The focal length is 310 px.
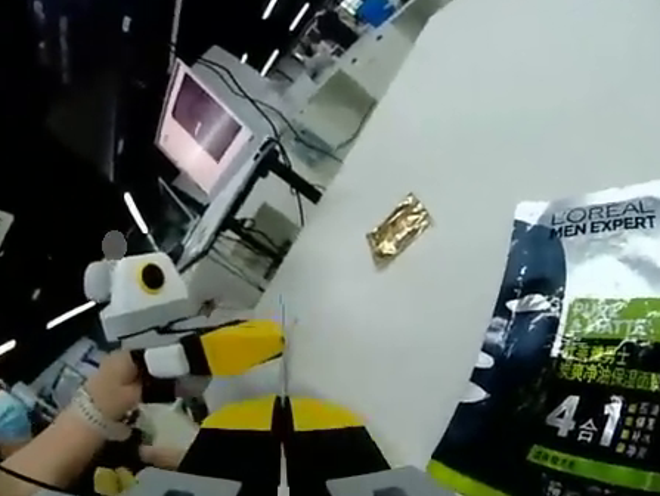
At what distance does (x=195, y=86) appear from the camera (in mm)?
509

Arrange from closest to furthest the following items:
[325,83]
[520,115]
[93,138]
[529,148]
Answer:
1. [529,148]
2. [520,115]
3. [93,138]
4. [325,83]

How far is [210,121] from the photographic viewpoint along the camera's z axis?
1.866 feet

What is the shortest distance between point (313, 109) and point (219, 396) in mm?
3465

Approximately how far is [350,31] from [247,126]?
158.19 inches

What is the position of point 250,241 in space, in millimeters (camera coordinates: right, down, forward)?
(-397, -34, 1531)

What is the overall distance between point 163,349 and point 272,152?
1.437 ft

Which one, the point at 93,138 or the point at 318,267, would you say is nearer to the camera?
the point at 318,267

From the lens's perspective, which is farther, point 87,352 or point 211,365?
point 87,352

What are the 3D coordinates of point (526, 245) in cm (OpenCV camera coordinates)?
(11.2, -0.2, 15.2)

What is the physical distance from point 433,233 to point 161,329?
231 millimetres

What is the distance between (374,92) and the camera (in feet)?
8.638

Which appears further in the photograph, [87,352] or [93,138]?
[87,352]

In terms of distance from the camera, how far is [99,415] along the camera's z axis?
205 mm

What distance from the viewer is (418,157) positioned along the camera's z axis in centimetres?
33.1

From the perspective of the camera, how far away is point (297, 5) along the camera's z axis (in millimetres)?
4046

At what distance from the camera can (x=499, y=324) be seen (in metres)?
0.141

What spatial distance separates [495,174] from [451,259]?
7.6 centimetres

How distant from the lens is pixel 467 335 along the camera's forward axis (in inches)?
6.16

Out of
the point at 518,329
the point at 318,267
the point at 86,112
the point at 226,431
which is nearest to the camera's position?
the point at 226,431

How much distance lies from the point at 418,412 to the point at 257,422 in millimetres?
104

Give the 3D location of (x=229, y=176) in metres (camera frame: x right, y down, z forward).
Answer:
(-0.227, -0.167, 0.679)

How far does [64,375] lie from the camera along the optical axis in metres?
3.365
